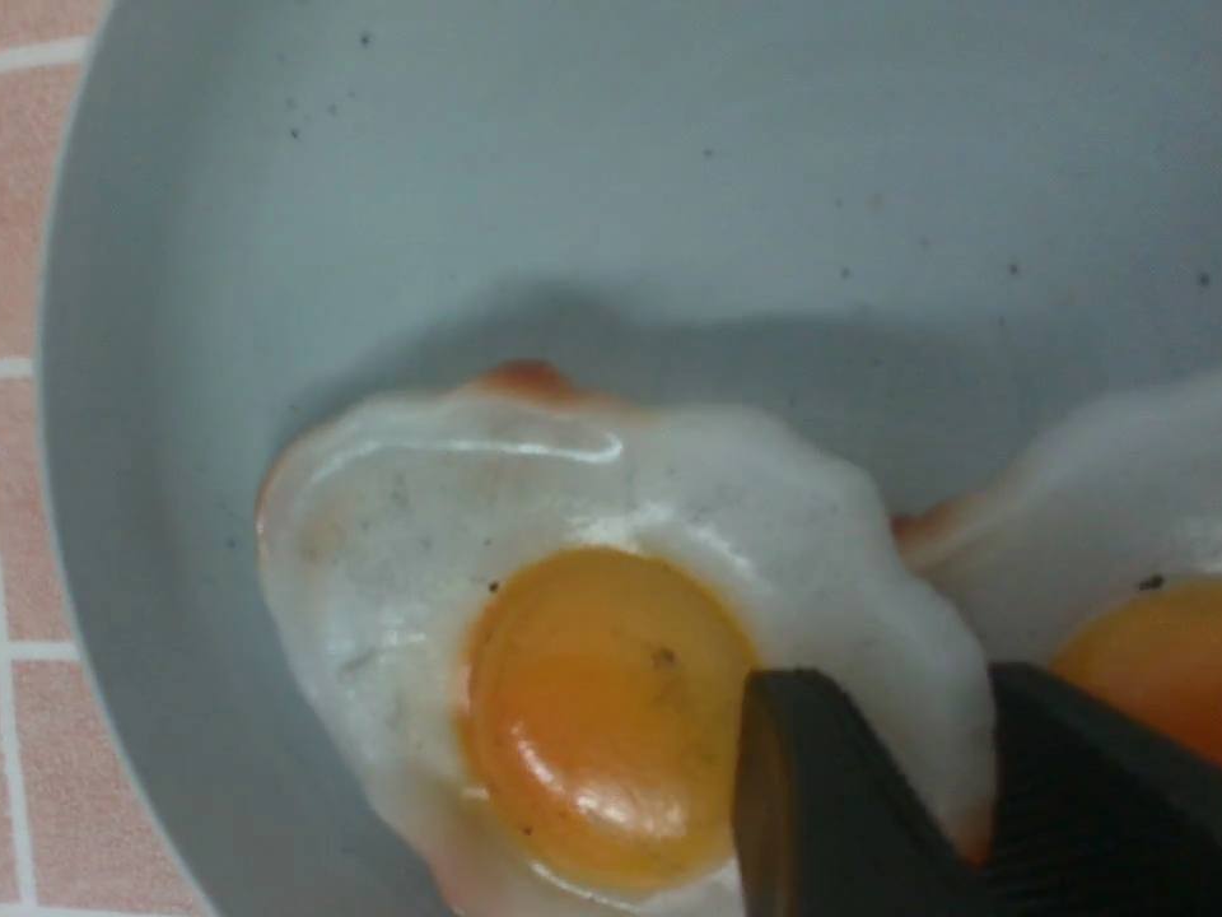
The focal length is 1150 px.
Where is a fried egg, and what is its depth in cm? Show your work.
Pixel: (554, 552)
Edge pixels: (319, 716), (904, 569)
Span in the image = √((904 − 319)² + (716 − 569)²) = 603 px
Actual span ≈ 7.1 cm
Distance = focal length × actual span ÷ span in the image = 1150 × 7.1 ÷ 603 = 13.5 cm
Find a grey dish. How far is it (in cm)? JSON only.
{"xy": [854, 214], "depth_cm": 13.0}
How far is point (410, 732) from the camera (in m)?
0.14
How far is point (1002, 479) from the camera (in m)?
0.13
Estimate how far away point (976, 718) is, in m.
0.11
